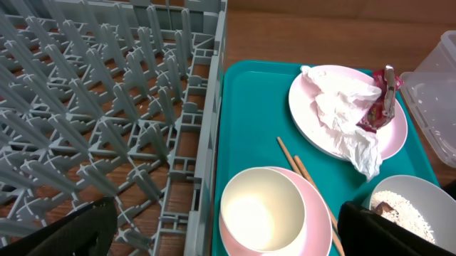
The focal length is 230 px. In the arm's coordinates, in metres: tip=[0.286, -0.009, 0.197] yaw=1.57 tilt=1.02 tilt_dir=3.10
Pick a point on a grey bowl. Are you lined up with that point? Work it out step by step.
Grey bowl: pixel (431, 201)
Spot straight below the gripper: (214, 250)
Offset right in the image ≈ 0.263 m
Offset up in the image ≈ 0.056 m
Image right, in the arm's axes = (cos(yaw), sin(yaw)) = (cos(1.57), sin(1.57)) = (0.001, 1.000)
Image up, in the arm's axes = (-sin(yaw), cos(yaw)) = (-1.000, 0.001)
Move = offset right × image right + offset up × image up = 0.263 × (0.001, 1.000) + 0.056 × (-1.000, 0.001) = (-0.056, 0.263) m
New position = tip + move = (0.286, -0.009) + (-0.056, 0.263) = (0.230, 0.254) m
Length of the move = √((-0.056)² + 0.263²) = 0.269 m
Lined up (within 0.02 m)? 0.269 ≥ 0.02, so no
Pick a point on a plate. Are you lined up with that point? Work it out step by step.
Plate: pixel (392, 134)
Spot straight below the gripper: (214, 250)
Offset right in the image ≈ 0.268 m
Offset up in the image ≈ 0.164 m
Image right, in the arm's axes = (cos(yaw), sin(yaw)) = (cos(1.57), sin(1.57)) = (0.001, 1.000)
Image up, in the arm's axes = (-sin(yaw), cos(yaw)) = (-1.000, 0.001)
Move = offset right × image right + offset up × image up = 0.268 × (0.001, 1.000) + 0.164 × (-1.000, 0.001) = (-0.164, 0.268) m
New position = tip + move = (0.286, -0.009) + (-0.164, 0.268) = (0.122, 0.259) m
Length of the move = √((-0.164)² + 0.268²) = 0.314 m
Lined up (within 0.02 m)? 0.314 ≥ 0.02, so no
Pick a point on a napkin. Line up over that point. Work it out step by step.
Napkin: pixel (345, 91)
Spot straight below the gripper: (214, 250)
Offset right in the image ≈ 0.197 m
Offset up in the image ≈ 0.225 m
Image right, in the arm's axes = (cos(yaw), sin(yaw)) = (cos(1.57), sin(1.57)) = (0.001, 1.000)
Image up, in the arm's axes = (-sin(yaw), cos(yaw)) = (-1.000, 0.001)
Move = offset right × image right + offset up × image up = 0.197 × (0.001, 1.000) + 0.225 × (-1.000, 0.001) = (-0.225, 0.197) m
New position = tip + move = (0.286, -0.009) + (-0.225, 0.197) = (0.061, 0.188) m
Length of the move = √((-0.225)² + 0.197²) = 0.299 m
Lined up before moving (within 0.02 m)? 0.299 ≥ 0.02, so no
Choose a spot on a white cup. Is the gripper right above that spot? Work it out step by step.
White cup: pixel (261, 205)
Spot straight below the gripper: (214, 250)
Offset right in the image ≈ 0.040 m
Offset up in the image ≈ 0.033 m
Image right, in the arm's axes = (cos(yaw), sin(yaw)) = (cos(1.57), sin(1.57)) = (0.001, 1.000)
Image up, in the arm's axes = (-sin(yaw), cos(yaw)) = (-1.000, 0.001)
Move = offset right × image right + offset up × image up = 0.040 × (0.001, 1.000) + 0.033 × (-1.000, 0.001) = (-0.033, 0.040) m
New position = tip + move = (0.286, -0.009) + (-0.033, 0.040) = (0.253, 0.031) m
Length of the move = √((-0.033)² + 0.040²) = 0.052 m
Lined up (within 0.02 m)? 0.052 ≥ 0.02, so no
